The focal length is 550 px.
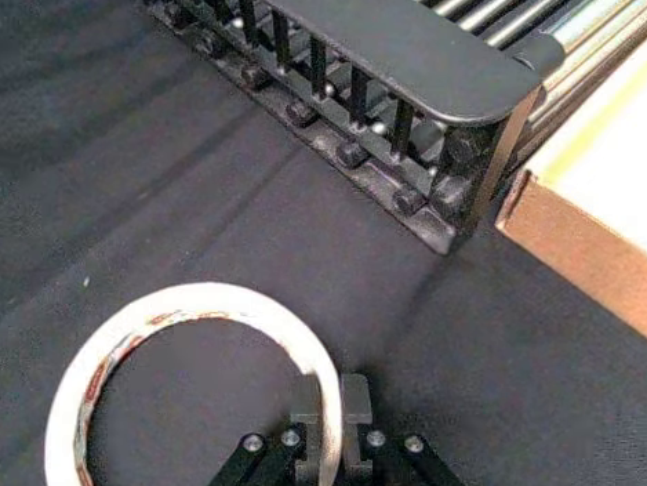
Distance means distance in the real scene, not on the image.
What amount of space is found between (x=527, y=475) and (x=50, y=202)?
21.1 cm

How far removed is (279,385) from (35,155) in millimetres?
157

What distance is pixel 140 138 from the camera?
0.25 m

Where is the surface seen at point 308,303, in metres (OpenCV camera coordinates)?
(-0.006, 0.022, 0.204)

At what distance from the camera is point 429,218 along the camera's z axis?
0.22 m

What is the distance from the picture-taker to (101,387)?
18.8 centimetres

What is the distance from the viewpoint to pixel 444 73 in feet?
0.46

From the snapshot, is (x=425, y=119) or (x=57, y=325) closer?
(x=57, y=325)

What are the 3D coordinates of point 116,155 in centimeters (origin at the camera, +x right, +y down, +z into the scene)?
(-9.4, -4.0, 24.3)

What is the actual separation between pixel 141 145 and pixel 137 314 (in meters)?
0.09

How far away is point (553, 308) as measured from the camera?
20.0cm

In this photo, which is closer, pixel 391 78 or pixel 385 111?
pixel 391 78

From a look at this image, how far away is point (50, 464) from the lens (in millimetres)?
172

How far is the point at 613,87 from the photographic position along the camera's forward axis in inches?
7.98

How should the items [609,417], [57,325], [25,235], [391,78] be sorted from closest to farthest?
[391,78] → [609,417] → [57,325] → [25,235]

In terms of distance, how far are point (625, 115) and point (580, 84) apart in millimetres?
64

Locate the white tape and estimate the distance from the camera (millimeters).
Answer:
(197, 298), 197 millimeters

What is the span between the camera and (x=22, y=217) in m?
0.23
